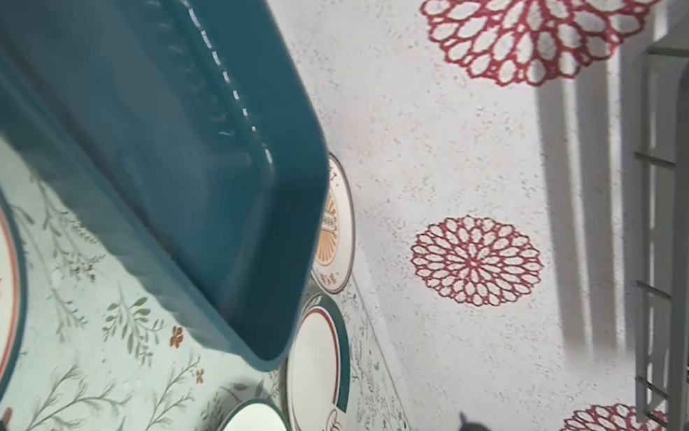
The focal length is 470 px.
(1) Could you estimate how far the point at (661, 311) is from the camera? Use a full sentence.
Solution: Along the camera's viewing axis, the point at (661, 311) is 582 millimetres out.
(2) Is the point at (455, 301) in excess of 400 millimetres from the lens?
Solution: yes
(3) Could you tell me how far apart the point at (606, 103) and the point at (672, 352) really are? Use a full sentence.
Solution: The direct distance between the point at (606, 103) and the point at (672, 352) works out to 253 millimetres.
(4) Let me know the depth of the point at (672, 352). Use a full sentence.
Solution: The distance between the lens and the point at (672, 352) is 598 millimetres.
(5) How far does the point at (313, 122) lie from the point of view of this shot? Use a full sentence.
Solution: The z-distance from the camera to the point at (313, 122) is 484 millimetres.
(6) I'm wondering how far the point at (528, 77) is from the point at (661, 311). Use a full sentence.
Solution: The point at (528, 77) lies at a distance from the point at (661, 311) of about 261 millimetres.
